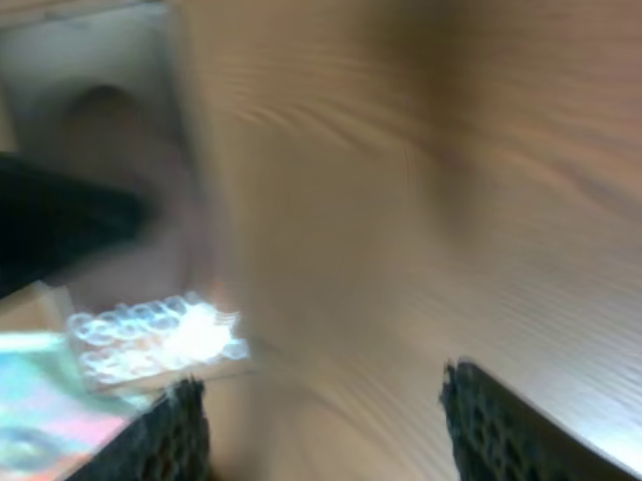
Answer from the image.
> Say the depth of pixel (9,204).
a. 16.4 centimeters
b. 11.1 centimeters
a
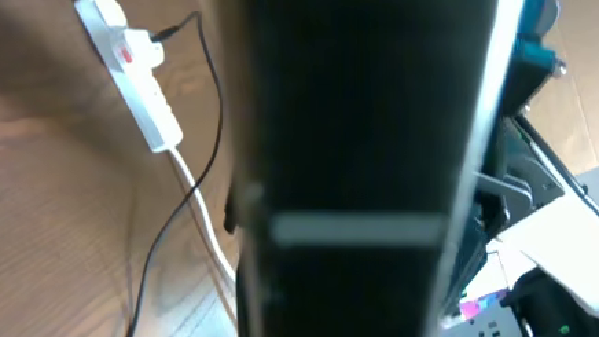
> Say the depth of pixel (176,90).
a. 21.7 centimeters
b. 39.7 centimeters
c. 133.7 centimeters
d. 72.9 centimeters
d
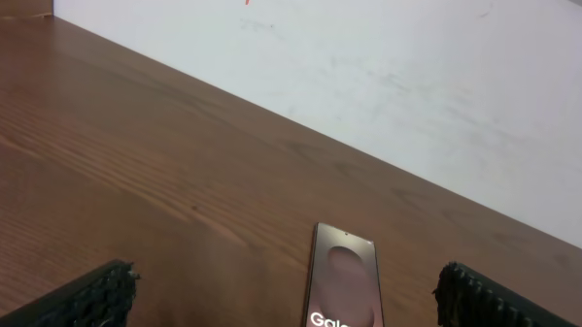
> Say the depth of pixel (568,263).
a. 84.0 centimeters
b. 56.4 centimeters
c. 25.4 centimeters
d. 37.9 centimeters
b
